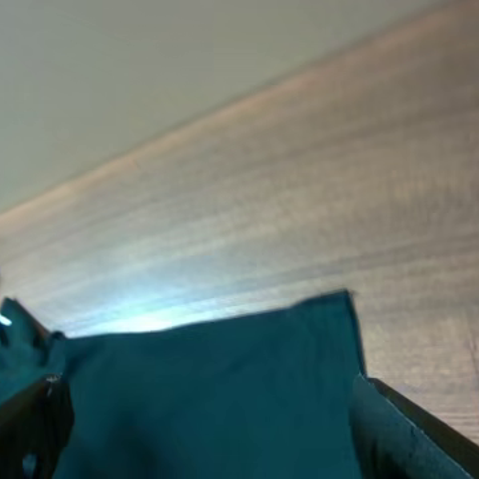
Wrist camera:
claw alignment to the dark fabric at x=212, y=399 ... Right: 0.0 centimeters / down: 23.0 centimeters.
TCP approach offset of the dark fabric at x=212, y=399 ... 22.9 centimeters.
